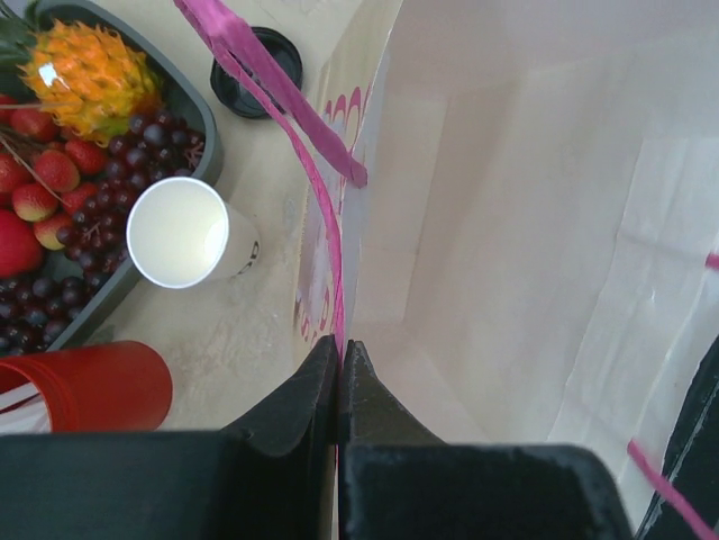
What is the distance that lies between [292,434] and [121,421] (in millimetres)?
388

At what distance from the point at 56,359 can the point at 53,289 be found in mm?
106

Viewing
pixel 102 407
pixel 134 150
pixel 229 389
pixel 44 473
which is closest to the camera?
pixel 44 473

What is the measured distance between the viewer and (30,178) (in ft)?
1.41

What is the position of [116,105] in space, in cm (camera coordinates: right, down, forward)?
(-22.6, -15.2, 39.2)

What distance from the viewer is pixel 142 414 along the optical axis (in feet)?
1.35

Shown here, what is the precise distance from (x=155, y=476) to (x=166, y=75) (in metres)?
0.48

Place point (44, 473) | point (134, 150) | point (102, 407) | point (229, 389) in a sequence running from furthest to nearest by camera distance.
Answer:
1. point (229, 389)
2. point (134, 150)
3. point (102, 407)
4. point (44, 473)

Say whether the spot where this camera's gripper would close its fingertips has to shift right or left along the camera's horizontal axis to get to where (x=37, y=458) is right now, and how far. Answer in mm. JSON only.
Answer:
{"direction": "left", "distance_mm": 16}

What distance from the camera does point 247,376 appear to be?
45.1cm

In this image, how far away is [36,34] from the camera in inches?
15.53

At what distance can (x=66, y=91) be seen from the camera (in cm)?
38.1

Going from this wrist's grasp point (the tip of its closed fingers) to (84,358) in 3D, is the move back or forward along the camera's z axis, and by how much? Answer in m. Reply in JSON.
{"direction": "forward", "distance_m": 0.228}

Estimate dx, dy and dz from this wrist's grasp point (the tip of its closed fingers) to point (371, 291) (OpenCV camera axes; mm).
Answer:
(12, -8, 233)

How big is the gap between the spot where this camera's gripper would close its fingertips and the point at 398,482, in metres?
0.12

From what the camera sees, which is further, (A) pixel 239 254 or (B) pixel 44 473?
(A) pixel 239 254

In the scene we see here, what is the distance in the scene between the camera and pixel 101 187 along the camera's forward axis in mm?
436

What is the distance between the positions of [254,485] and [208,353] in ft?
1.47

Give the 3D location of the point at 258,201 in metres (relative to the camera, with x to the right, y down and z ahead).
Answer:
(-0.113, -0.075, 0.458)

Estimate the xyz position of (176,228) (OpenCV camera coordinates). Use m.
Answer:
(-0.158, -0.037, 0.364)

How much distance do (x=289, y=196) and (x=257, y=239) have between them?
0.06 m

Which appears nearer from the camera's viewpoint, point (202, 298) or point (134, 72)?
point (134, 72)

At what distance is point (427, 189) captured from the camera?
35.1 cm

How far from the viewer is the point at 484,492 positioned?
31 mm

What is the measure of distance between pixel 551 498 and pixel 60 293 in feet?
1.67

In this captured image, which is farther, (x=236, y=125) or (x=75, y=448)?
(x=236, y=125)

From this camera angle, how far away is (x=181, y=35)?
47.8 cm
